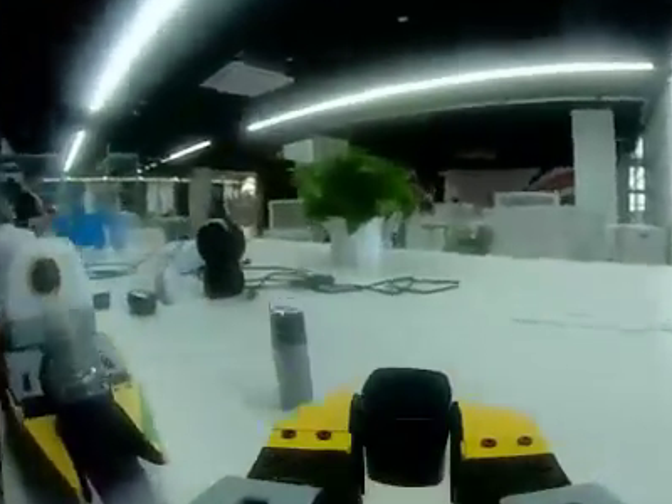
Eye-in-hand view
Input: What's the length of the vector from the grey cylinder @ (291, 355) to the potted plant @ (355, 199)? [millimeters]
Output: 677 mm
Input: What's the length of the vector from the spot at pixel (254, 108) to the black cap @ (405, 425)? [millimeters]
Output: 5418 mm
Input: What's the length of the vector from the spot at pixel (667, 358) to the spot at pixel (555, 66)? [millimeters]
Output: 3944 mm
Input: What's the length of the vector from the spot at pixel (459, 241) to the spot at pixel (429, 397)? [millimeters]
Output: 4383 mm
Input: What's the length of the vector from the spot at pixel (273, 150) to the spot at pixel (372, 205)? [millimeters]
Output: 4723 mm
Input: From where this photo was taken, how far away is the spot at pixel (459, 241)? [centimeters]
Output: 421 cm
